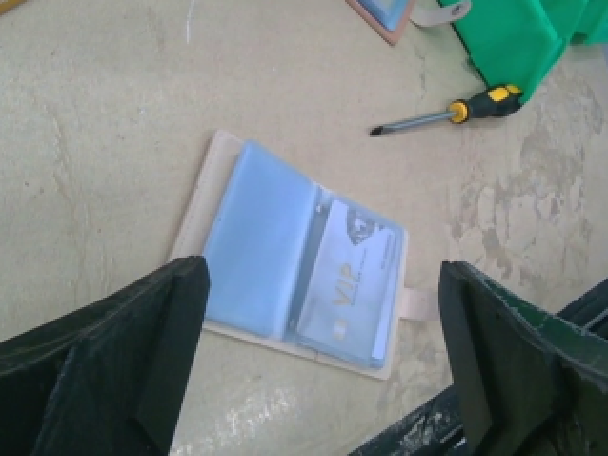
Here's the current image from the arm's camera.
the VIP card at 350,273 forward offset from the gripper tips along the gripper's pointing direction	3.2 inches
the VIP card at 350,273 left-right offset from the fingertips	0.4 inches to the right
